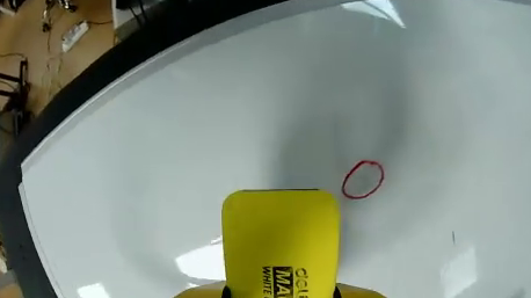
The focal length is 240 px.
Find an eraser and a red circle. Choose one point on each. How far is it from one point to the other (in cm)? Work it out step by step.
Eraser: at (281, 278), depth ≈ 9.5 cm
Red circle: at (361, 180), depth ≈ 17.7 cm
Difference across the image ≈ 7.2 cm
Depth difference = 17.7 - 9.5 = 8.2 cm
Straight-line distance = sqrt(difference across the image^2 + depth difference^2) = sqrt(7.2^2 + 8.2^2) = 10.9 cm
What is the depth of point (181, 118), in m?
0.174
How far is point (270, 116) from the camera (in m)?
0.174
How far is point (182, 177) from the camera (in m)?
0.177
